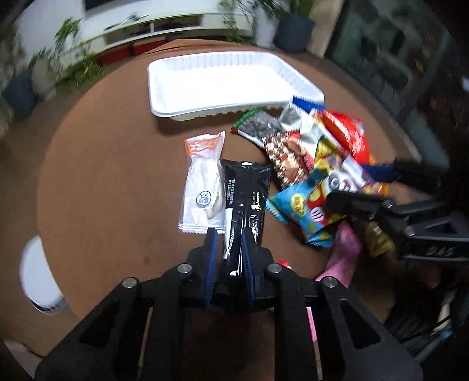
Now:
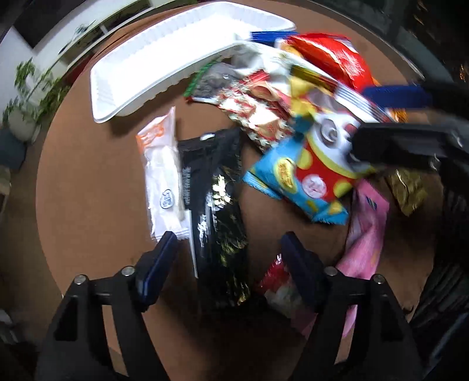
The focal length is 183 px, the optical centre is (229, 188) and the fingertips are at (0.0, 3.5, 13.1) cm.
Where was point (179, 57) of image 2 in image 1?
[232, 93]
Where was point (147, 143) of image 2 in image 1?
[195, 150]
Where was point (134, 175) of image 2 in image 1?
[173, 170]
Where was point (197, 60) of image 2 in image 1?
[246, 103]
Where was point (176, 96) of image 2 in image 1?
[222, 123]
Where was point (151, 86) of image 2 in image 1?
[207, 109]
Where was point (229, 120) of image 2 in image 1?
[265, 157]
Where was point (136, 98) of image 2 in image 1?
[193, 111]
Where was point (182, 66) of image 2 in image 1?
[234, 103]
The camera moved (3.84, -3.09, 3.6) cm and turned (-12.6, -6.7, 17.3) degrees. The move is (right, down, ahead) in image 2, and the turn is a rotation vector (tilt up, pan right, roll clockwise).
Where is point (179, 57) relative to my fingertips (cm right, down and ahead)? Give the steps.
In image 1: (232, 93)
Lens distortion: too large to triangulate
Depth: about 18.3 cm
Right of the camera: about -6.4 cm
Down from the camera: about -16.7 cm
Offset = (right, down, depth) - fingertips = (-6.4, -16.7, 18.3) - (0.0, 3.5, 13.1) = (-6.4, -20.2, 5.2) cm
Is that point where the fingertips would close? no
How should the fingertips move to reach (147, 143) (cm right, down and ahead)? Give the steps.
In image 1: (195, 150)
Lens distortion: too large to triangulate
Depth: about 14.5 cm
Right of the camera: about -7.1 cm
Down from the camera: about -3.9 cm
Offset = (right, down, depth) - fingertips = (-7.1, -3.9, 14.5) - (0.0, 3.5, 13.1) = (-7.1, -7.4, 1.4) cm
Is that point where the fingertips would close? no
